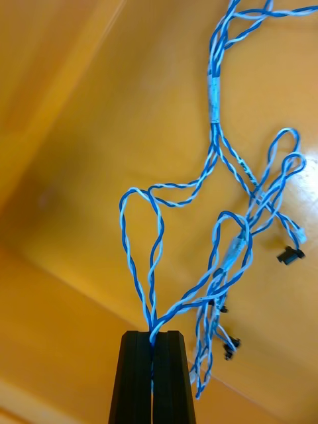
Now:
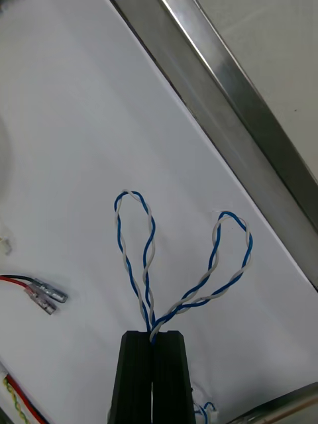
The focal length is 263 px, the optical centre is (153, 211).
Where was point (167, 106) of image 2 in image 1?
out of view
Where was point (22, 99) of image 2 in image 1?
out of view
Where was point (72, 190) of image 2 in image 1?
out of view
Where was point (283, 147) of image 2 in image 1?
out of view
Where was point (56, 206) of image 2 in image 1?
out of view
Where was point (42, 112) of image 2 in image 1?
out of view
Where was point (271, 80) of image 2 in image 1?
out of view
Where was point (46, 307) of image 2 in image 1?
out of view
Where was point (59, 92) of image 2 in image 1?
out of view
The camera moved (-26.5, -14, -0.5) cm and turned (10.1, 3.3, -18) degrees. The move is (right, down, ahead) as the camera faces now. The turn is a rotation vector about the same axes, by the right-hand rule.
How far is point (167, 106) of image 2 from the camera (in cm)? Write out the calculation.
Same point in image 1: out of view, so can't triangulate
Depth ≈ 13.5 cm
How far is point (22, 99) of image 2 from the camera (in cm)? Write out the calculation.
Same point in image 1: out of view, so can't triangulate
Depth ≈ 14.0 cm
